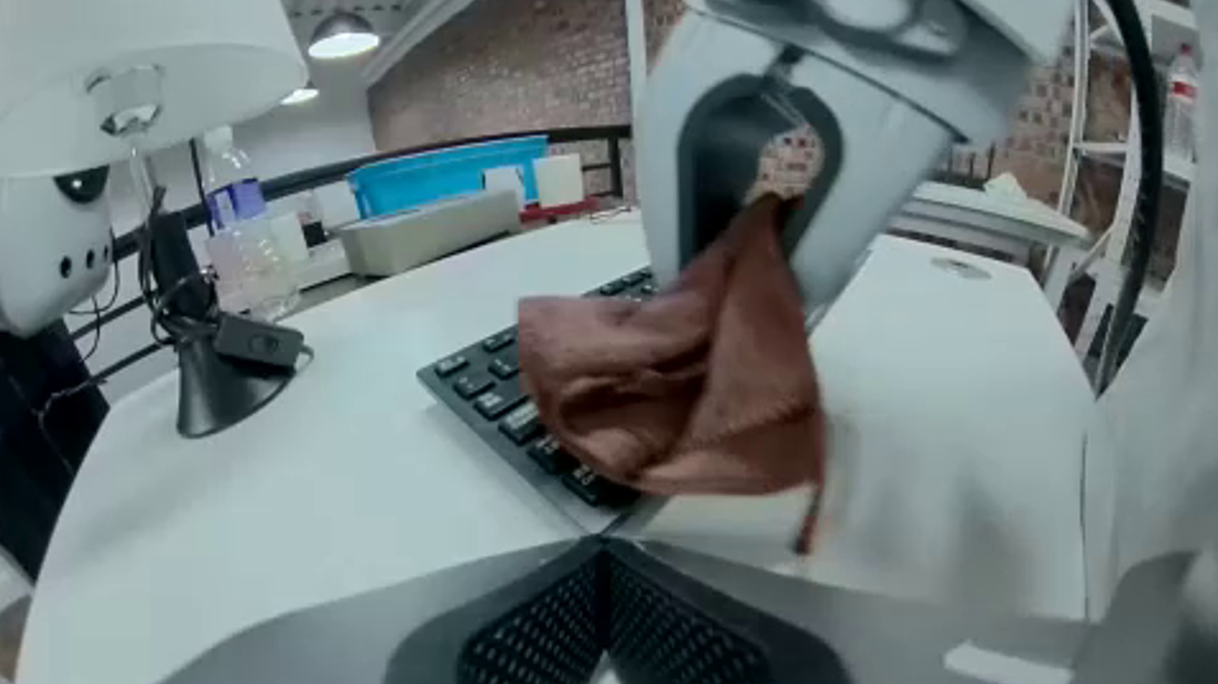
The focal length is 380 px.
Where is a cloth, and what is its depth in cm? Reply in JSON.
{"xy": [685, 376], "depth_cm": 10.7}
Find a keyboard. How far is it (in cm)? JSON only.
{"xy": [494, 386], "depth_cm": 16.8}
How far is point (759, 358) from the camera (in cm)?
9.7
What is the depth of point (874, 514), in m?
0.112
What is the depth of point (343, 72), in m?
4.066
